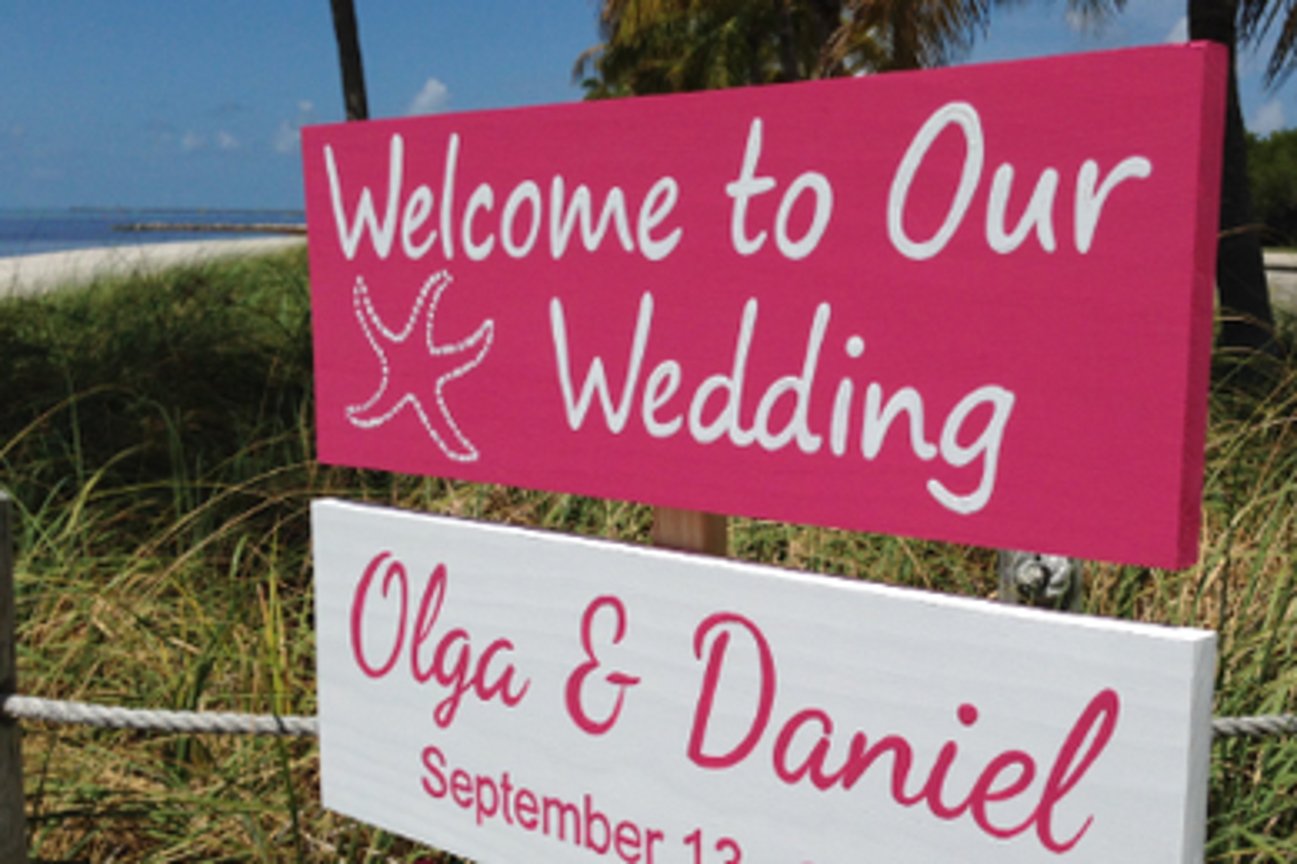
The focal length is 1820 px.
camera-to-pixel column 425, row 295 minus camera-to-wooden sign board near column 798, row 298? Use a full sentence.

In this image, pixel column 425, row 295 is behind the wooden sign board near column 798, row 298 by roughly 0.174 m.

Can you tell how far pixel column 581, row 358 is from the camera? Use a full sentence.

From the lens, pixel column 581, row 358 is about 1.165 m away.

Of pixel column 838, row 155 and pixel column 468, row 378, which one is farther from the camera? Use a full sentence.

Of pixel column 468, row 378 and pixel column 838, row 155, the one with the larger depth is pixel column 468, row 378.

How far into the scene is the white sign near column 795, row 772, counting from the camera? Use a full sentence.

Along the camera's viewing axis, the white sign near column 795, row 772 is 1.081 m out.

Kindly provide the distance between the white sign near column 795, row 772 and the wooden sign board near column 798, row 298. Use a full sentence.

The white sign near column 795, row 772 and the wooden sign board near column 798, row 298 sit about 0.280 m from each other.

